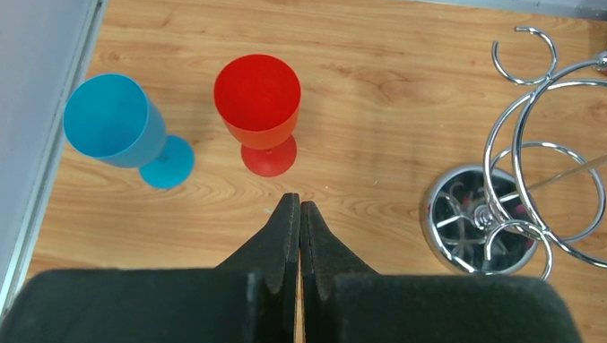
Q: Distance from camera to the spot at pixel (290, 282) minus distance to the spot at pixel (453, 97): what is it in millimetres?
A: -467 millimeters
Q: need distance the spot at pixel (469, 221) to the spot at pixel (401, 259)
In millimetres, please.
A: 95 millimeters
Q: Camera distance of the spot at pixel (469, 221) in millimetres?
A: 477 millimeters
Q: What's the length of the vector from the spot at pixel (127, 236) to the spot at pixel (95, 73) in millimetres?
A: 242 millimeters
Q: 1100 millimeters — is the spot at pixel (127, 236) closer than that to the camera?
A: Yep
